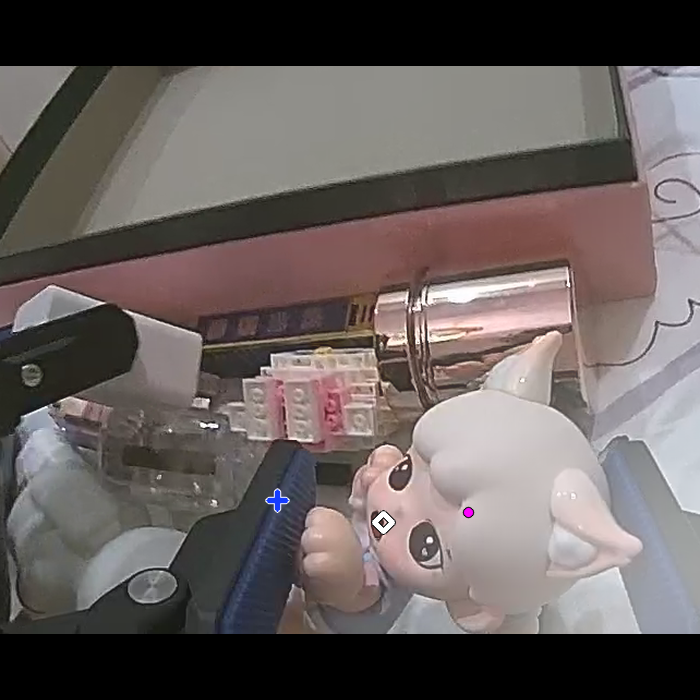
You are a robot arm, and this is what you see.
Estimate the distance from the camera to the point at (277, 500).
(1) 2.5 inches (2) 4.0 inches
(2) 4.0 inches
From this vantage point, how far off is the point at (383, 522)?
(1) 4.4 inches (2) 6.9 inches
(1) 4.4 inches
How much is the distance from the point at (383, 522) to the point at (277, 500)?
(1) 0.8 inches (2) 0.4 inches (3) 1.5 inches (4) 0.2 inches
(1) 0.8 inches
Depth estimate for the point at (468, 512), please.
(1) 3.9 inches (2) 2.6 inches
(1) 3.9 inches
